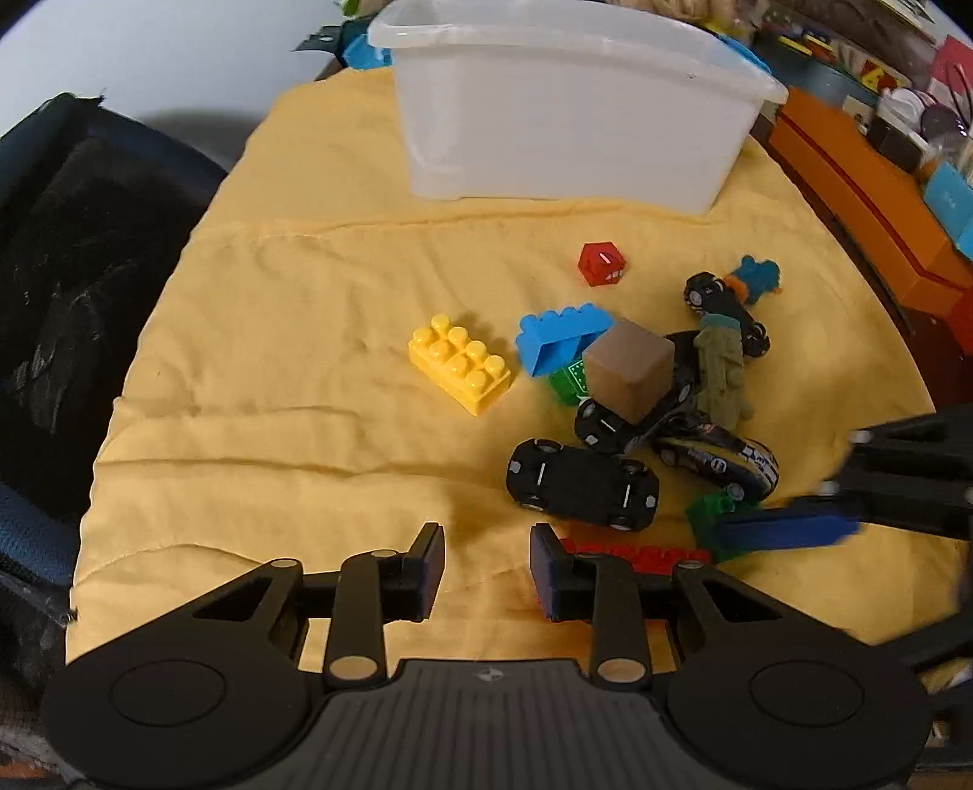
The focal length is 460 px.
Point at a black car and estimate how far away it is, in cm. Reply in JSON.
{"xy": [552, 478], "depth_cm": 18.6}
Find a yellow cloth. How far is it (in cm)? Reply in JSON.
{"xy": [275, 423], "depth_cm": 20.7}
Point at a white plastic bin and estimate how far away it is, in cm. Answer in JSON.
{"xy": [522, 97], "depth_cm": 22.0}
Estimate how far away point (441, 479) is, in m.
0.194
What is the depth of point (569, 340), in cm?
21.4
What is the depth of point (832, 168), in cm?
34.6
